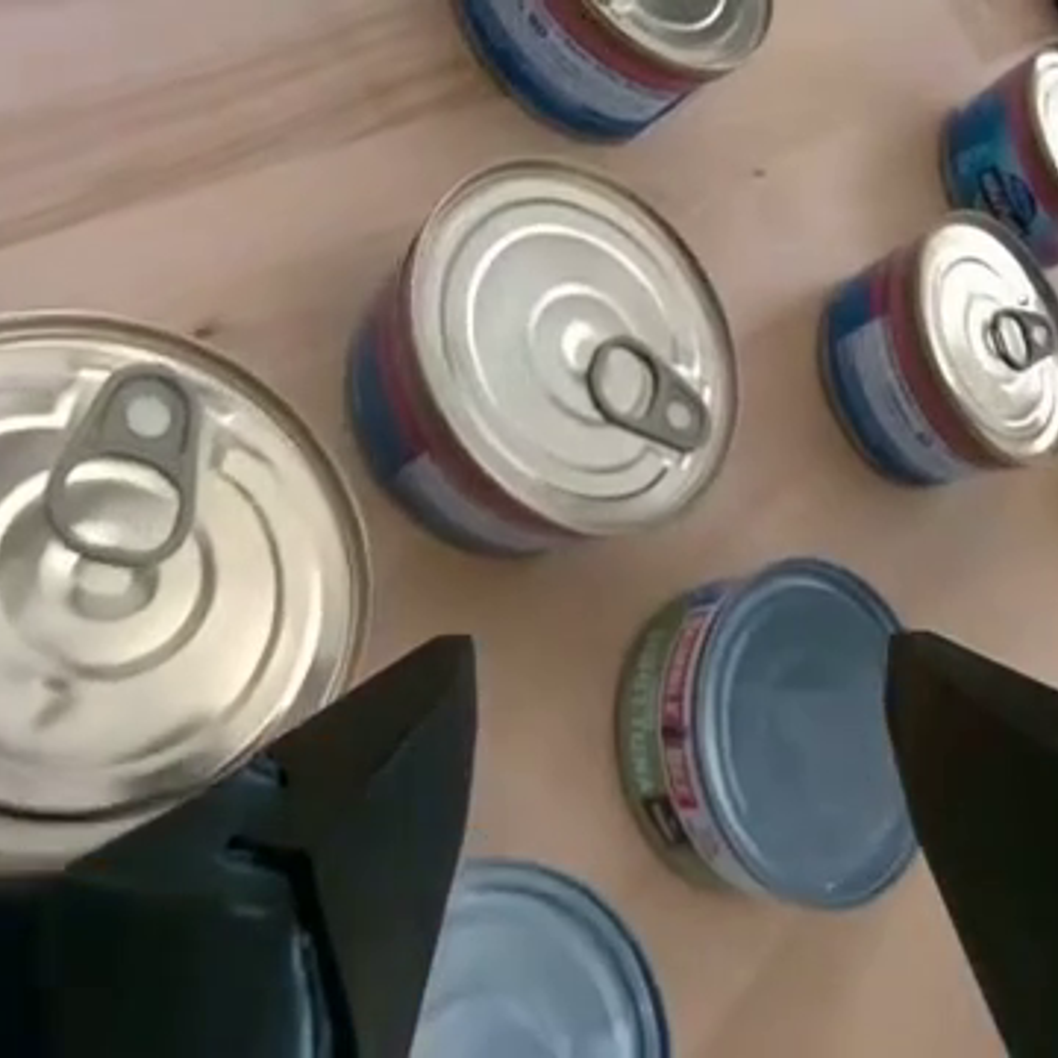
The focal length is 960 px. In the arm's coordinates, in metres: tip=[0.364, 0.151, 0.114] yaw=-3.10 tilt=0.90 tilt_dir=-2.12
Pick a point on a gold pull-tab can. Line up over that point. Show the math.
Gold pull-tab can: pixel (51, 583)
Going straight down, the gripper lands at: (302, 773)
Offset right in the image ~ -0.056 m
Offset up in the image ~ 0.021 m
Image right, in the arm's axes = (cos(yaw), sin(yaw)) = (cos(-3.10), sin(-3.10)) = (-0.999, -0.042)
Image up, in the arm's axes = (-sin(yaw), cos(yaw)) = (0.042, -0.999)
Move = offset right * image right + offset up * image up = -0.056 * (-0.999, -0.042) + 0.021 * (0.042, -0.999) = (0.057, -0.019) m
Goal = tip + move = (0.364, 0.151) + (0.057, -0.019) = (0.421, 0.132) m
Distance to move = sqrt(0.057**2 + (-0.019)**2) = 0.060 m
Lined up to begin with (within 0.02 m)? 0.060 >= 0.02, so no
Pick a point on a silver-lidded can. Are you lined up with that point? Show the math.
Silver-lidded can: pixel (524, 324)
Going straight down, the gripper lands at: (302, 773)
Offset right in the image ~ 0.023 m
Offset up in the image ~ 0.092 m
Image right, in the arm's axes = (cos(yaw), sin(yaw)) = (cos(-3.10), sin(-3.10)) = (-0.999, -0.042)
Image up, in the arm's axes = (-sin(yaw), cos(yaw)) = (0.042, -0.999)
Move = offset right * image right + offset up * image up = 0.023 * (-0.999, -0.042) + 0.092 * (0.042, -0.999) = (-0.019, -0.093) m
Goal = tip + move = (0.364, 0.151) + (-0.019, -0.093) = (0.345, 0.058) m
Distance to move = sqrt((-0.019)**2 + (-0.093)**2) = 0.095 m
Lined up (within 0.02 m)? 0.095 >= 0.02, so no
